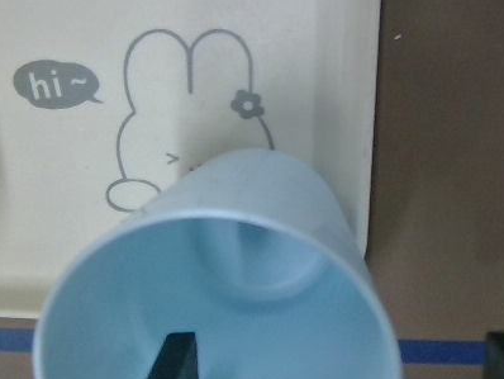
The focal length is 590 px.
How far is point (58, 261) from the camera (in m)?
0.210
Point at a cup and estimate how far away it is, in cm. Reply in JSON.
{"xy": [241, 257], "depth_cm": 20.6}
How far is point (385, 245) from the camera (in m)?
0.204
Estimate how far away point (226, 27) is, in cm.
18.5
